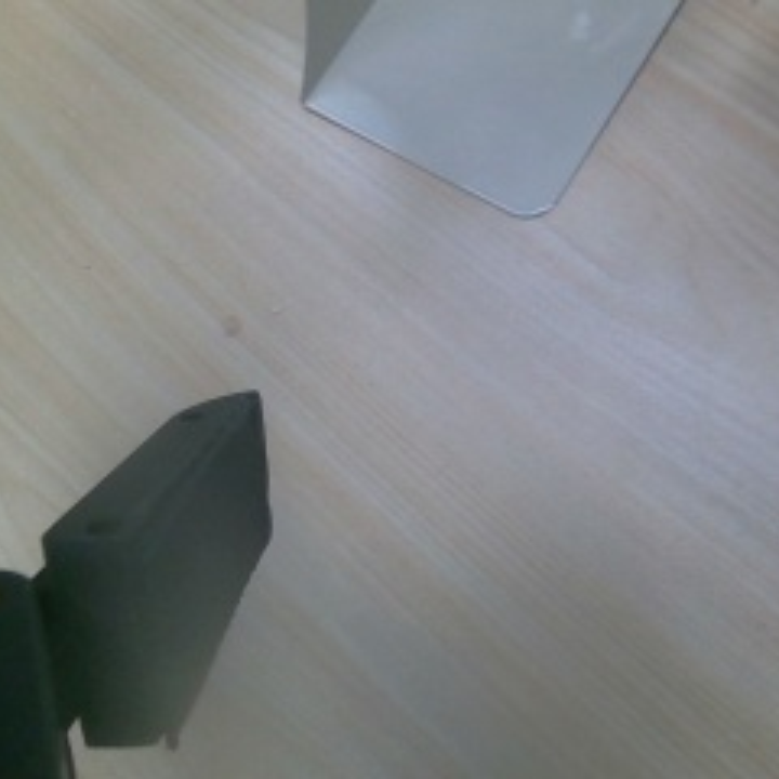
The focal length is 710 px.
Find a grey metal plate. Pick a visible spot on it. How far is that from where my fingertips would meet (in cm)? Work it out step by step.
Where the fingertips would meet: at (522, 429), depth ≈ 11.2 cm
Grey metal plate: at (478, 86), depth ≈ 21.1 cm
Ahead = object depth - fingertip depth = 21.1 - 11.2 = 9.9 cm
Right of the fingertips ≈ -0.5 cm
Down from the fingertips ≈ -9.7 cm
Distance = √(ahead² + right² + down²) = √(9.9² + (-0.5)² + (-9.7)²) = 13.9 cm
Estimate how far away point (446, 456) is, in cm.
19.2
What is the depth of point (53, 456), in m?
0.21
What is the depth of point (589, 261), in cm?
19.7
